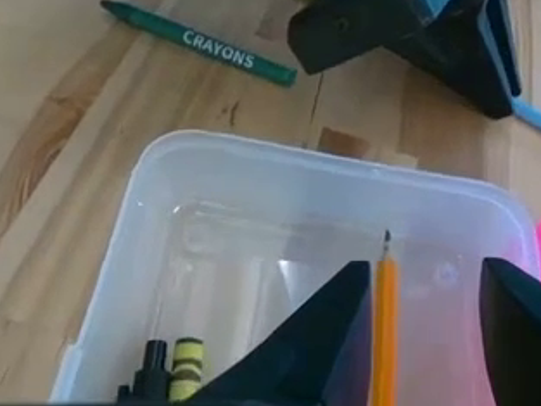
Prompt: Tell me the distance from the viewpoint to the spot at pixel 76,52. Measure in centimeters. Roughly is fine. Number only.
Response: 24

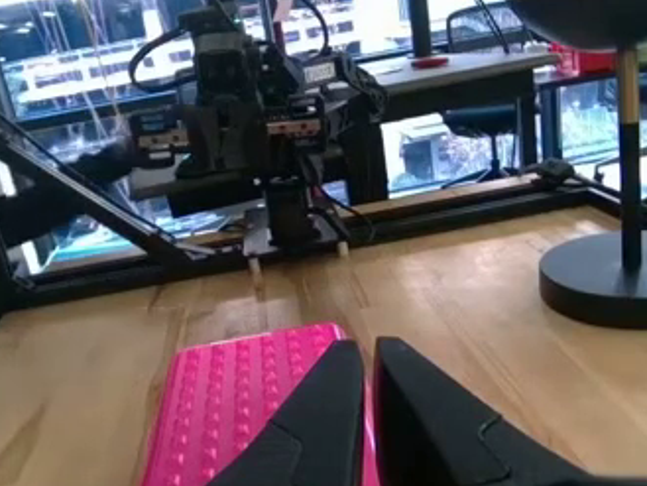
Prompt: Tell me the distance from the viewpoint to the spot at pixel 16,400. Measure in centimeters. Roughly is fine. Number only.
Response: 53

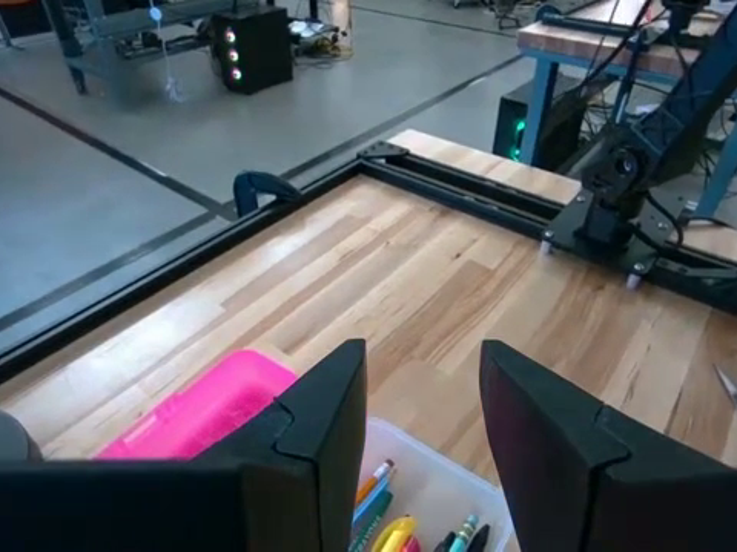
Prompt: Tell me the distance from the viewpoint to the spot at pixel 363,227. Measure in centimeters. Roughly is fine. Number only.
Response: 67

